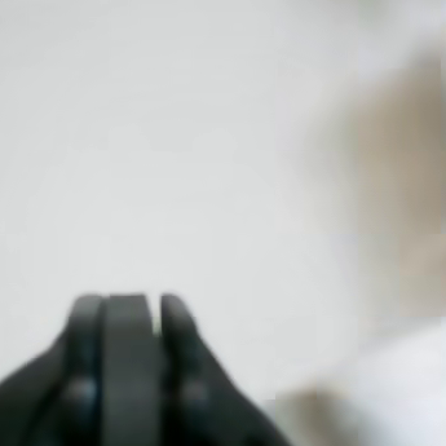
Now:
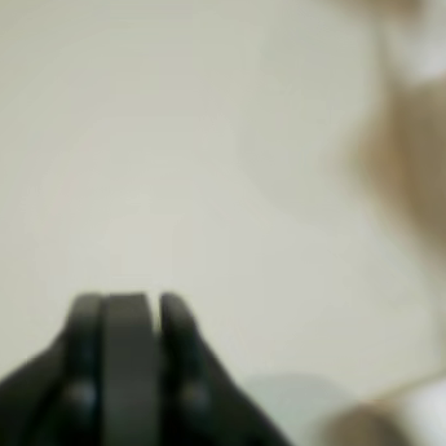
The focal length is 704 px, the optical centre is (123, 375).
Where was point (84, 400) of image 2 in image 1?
on the gripper
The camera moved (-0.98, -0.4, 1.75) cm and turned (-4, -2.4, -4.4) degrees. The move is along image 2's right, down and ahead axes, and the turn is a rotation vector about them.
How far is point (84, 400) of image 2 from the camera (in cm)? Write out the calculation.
Same point in image 1: it moves with the camera, so can't triangulate
Estimated depth ≈ 9.7 cm
